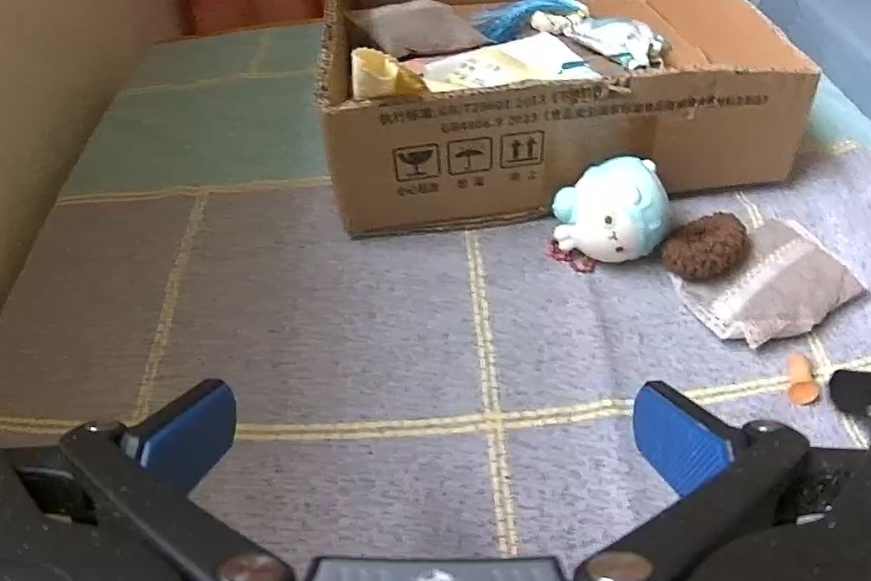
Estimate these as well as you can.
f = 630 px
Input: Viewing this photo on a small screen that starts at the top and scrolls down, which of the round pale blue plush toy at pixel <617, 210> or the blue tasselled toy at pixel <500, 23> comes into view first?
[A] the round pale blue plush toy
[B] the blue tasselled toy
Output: [B] the blue tasselled toy
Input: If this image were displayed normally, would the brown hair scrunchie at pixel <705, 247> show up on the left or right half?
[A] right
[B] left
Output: [A] right
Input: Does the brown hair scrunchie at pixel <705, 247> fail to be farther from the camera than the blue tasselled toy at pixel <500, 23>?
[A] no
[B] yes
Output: [B] yes
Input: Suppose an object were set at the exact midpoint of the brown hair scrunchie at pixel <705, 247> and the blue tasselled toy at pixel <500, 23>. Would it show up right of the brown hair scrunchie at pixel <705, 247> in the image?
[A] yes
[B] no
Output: [B] no
